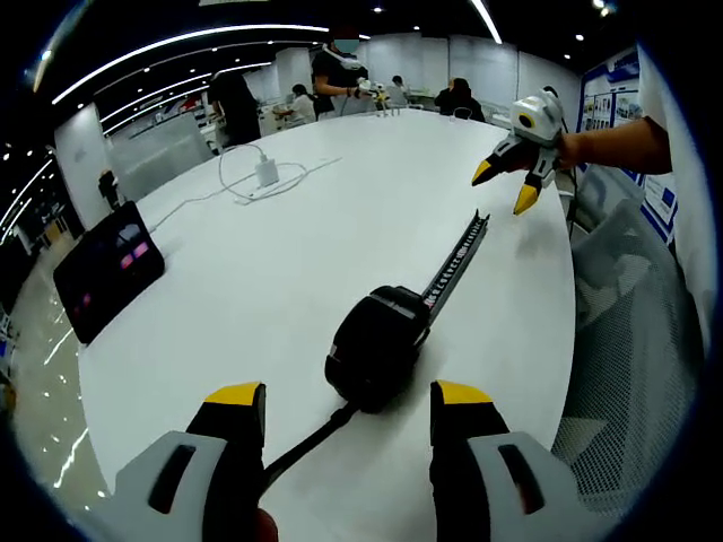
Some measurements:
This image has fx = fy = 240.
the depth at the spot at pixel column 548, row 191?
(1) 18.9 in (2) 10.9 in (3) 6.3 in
1
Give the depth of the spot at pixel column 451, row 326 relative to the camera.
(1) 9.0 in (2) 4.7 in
1
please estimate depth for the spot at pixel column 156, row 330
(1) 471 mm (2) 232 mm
2
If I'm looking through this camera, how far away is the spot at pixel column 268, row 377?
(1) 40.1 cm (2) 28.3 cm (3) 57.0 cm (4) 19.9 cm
4
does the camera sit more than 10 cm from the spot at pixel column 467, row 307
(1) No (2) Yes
2
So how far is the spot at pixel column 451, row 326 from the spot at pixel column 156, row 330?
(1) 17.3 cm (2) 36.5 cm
2
